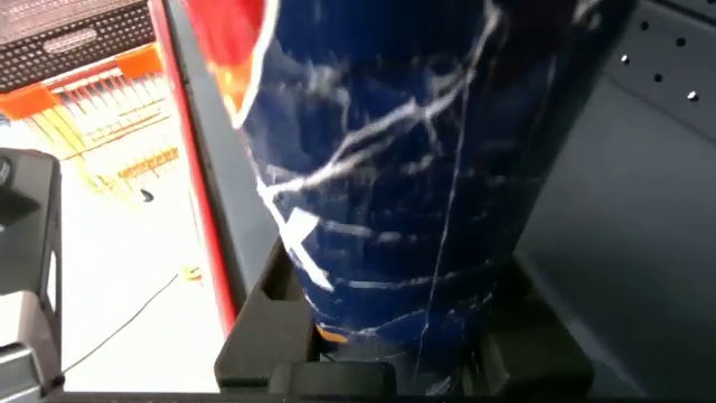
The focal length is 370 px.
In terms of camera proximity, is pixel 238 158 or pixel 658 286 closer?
pixel 658 286

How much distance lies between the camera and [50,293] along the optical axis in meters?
0.344

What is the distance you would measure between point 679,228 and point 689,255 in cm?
1.8

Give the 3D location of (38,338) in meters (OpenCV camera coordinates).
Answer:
(-0.270, 0.116, 0.308)

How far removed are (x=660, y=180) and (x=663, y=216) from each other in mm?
28

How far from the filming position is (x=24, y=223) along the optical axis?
37.0 centimetres

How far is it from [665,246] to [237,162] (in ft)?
0.870

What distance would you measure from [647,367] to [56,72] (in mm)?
788

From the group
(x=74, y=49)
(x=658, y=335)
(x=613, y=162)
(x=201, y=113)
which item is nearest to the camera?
(x=658, y=335)

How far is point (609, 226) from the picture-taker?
0.211 m

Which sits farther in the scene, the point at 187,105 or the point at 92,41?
the point at 92,41

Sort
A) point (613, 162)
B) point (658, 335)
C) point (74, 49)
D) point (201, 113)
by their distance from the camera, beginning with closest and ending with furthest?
point (658, 335)
point (613, 162)
point (201, 113)
point (74, 49)

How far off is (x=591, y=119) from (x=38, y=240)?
508 mm

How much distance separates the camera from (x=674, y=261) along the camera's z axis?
0.195 m

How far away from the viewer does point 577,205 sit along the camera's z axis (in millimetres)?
222

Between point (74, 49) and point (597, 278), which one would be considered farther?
point (74, 49)

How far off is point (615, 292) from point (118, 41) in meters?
0.727

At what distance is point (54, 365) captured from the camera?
0.315m

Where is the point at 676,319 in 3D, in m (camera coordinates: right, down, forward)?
(0.155, 0.057, 0.177)

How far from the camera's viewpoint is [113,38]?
1.912 feet

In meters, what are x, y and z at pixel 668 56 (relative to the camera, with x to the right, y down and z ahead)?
(0.198, -0.092, 0.230)

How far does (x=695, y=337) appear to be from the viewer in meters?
0.171

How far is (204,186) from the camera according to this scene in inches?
9.51
